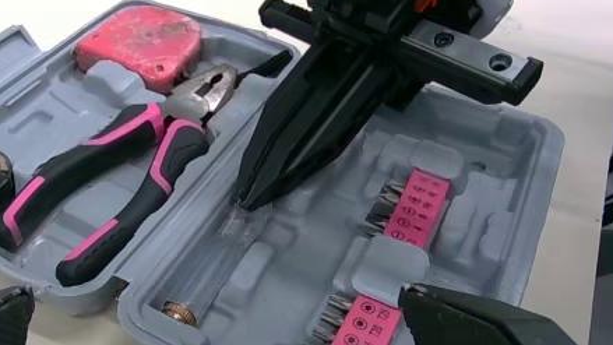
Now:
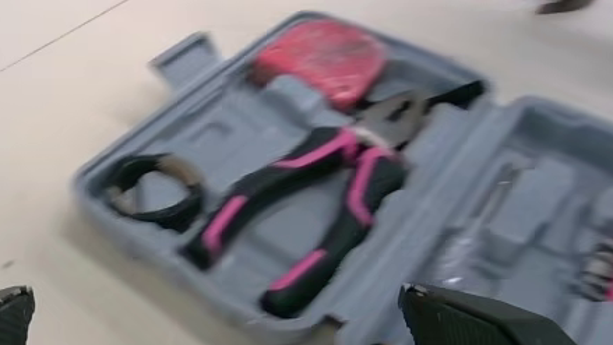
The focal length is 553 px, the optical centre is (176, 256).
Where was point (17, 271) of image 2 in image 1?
out of view
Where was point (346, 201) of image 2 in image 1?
[150, 171]
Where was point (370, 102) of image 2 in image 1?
[185, 79]
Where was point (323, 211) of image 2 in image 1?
[131, 184]
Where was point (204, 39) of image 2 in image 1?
[20, 32]
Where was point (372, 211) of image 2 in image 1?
[173, 178]
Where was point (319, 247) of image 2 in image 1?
[115, 217]
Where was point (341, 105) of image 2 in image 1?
[157, 84]
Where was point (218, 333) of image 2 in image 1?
hidden
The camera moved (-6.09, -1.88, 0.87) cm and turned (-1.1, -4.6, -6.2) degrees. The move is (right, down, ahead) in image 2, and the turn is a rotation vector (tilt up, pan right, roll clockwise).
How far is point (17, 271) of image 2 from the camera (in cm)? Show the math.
Same point in image 1: out of view, so can't triangulate
Estimated depth ≈ 23.7 cm
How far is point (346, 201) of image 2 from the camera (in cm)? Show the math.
Same point in image 1: (150, 171)
Lens distortion: small
With the camera's turn undone = (150, 171) rotated by (1.1, 4.6, 6.2) degrees = (204, 160)
Parallax in x = 204 − 346 = -142 px
Pixels from centre = 204 − 176 = 28 px
Depth = (focal length × move right − pixels from centre × move ahead) / parallax = (553 × (-6.09) − 28 × 0.87) / (-142) = (-3367.77 − 24.36) / (-142) = -3392.13 / (-142) = 23.9 cm
